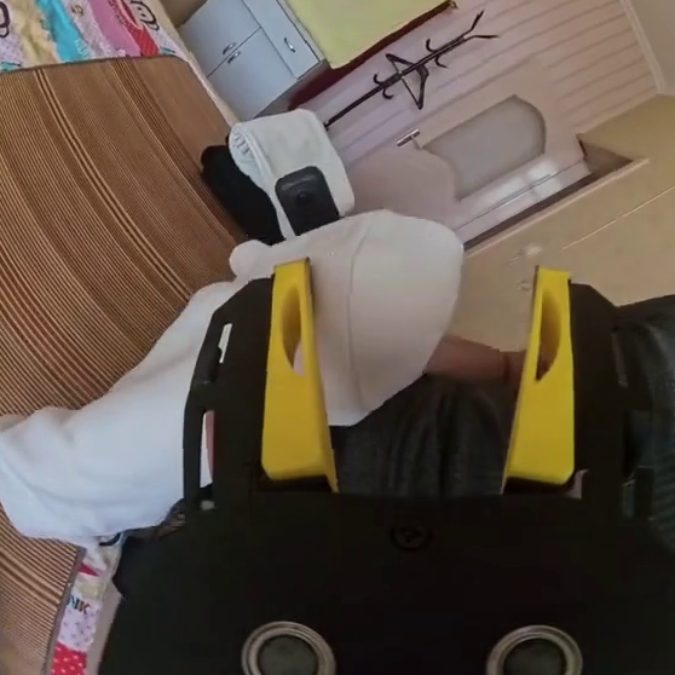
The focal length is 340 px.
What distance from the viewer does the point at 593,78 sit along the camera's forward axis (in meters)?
1.654

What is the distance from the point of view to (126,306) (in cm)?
68.1

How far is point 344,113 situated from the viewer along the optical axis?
2262 millimetres

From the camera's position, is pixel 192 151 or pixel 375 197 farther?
pixel 375 197

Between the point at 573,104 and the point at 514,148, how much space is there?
665 mm

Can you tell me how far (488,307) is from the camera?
1.512m

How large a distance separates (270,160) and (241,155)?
0.094 m

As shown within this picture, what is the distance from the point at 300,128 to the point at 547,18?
2.453 m

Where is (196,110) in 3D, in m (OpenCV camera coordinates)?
(-0.567, -0.774, 1.038)

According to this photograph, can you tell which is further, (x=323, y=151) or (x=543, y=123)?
(x=543, y=123)

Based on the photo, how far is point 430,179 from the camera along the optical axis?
2.606m

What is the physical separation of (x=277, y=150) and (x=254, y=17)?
68.16 inches

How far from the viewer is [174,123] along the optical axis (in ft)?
3.090

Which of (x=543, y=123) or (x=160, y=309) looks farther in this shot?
(x=543, y=123)

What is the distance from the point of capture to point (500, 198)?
99.78 inches

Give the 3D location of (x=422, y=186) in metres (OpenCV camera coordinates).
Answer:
(0.700, -1.287, 2.660)

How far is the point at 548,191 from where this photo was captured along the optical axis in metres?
2.344

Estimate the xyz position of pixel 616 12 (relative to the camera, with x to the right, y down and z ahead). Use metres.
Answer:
(2.089, -2.564, 1.213)

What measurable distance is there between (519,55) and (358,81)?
1307 millimetres

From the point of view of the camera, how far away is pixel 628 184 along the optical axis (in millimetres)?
1228

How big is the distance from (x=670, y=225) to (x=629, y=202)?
0.340m
